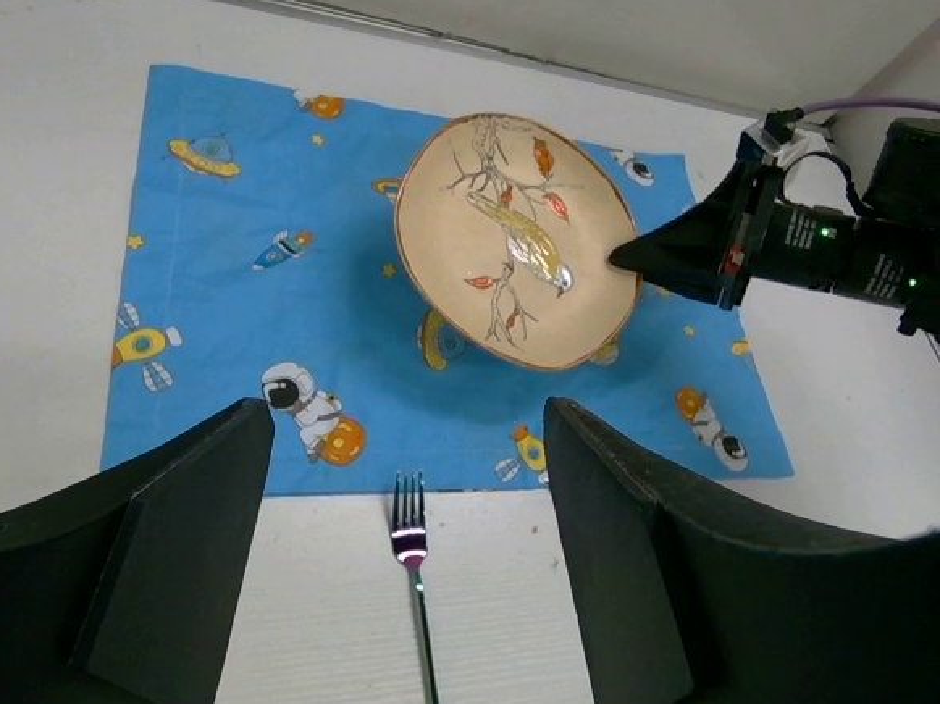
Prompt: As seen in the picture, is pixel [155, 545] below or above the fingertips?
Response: below

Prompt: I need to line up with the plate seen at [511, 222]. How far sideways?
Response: right: 2.7 in

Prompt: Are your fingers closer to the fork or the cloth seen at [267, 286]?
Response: the fork

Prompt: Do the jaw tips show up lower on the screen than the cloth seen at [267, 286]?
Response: yes

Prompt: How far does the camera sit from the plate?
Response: 18.7 in

